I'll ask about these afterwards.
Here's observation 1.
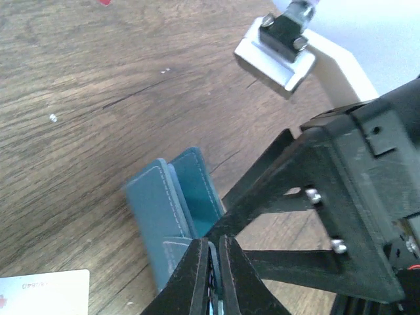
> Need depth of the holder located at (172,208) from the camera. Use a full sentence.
Looking through the camera, the holder located at (172,208) is about 14.1 centimeters away.
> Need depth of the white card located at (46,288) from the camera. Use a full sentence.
The camera's distance to the white card located at (46,288) comes out to 15.4 centimeters.
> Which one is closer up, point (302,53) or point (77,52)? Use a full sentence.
Measured from the camera, the closer of point (302,53) and point (77,52) is point (302,53).
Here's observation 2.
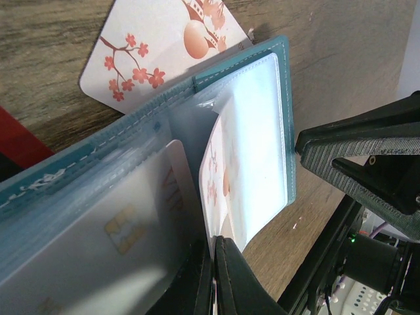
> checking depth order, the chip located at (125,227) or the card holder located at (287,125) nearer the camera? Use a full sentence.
When the chip located at (125,227) and the card holder located at (287,125) are compared by distance to the camera, the closer is the chip.
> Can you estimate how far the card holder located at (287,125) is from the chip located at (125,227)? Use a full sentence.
The chip located at (125,227) and the card holder located at (287,125) are 9.7 centimeters apart.
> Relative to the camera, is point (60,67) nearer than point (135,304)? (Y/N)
Y.
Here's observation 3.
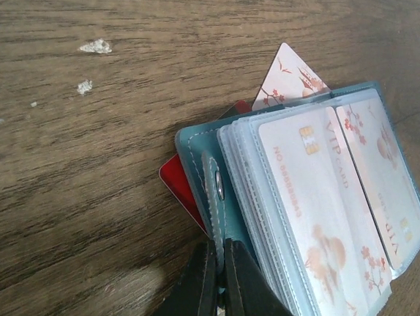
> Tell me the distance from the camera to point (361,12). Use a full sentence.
The camera is separated from point (361,12) by 21.6 centimeters.
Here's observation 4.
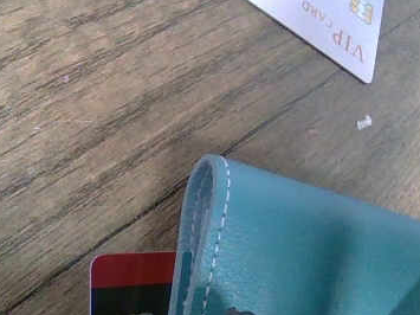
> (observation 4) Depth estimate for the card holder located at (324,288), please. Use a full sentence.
The camera depth at the card holder located at (324,288) is 11.0 centimeters.
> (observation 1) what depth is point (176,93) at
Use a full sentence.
Relative to the camera, point (176,93) sits at a depth of 26.9 centimeters.
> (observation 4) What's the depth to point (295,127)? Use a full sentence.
Point (295,127) lies at roughly 14.2 centimeters from the camera.
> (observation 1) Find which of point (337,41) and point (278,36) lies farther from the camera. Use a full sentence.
Depth comparison of point (337,41) and point (278,36): the farther is point (337,41).
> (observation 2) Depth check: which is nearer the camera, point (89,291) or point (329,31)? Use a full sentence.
The nearer to the camera, of point (89,291) and point (329,31), is point (89,291).
